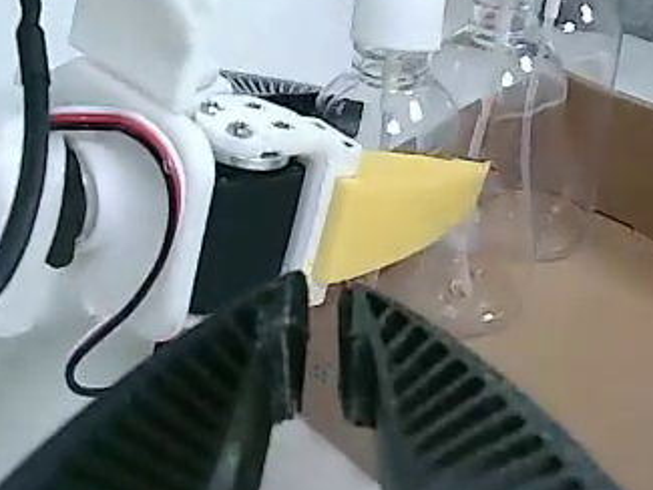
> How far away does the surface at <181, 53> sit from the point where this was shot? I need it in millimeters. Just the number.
163
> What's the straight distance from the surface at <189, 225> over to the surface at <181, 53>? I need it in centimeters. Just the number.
3.2
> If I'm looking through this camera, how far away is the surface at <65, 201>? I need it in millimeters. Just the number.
169
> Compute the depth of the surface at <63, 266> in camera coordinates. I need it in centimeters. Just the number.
17.4
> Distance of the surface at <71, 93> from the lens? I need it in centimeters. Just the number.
18.1
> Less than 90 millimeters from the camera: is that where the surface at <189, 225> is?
no
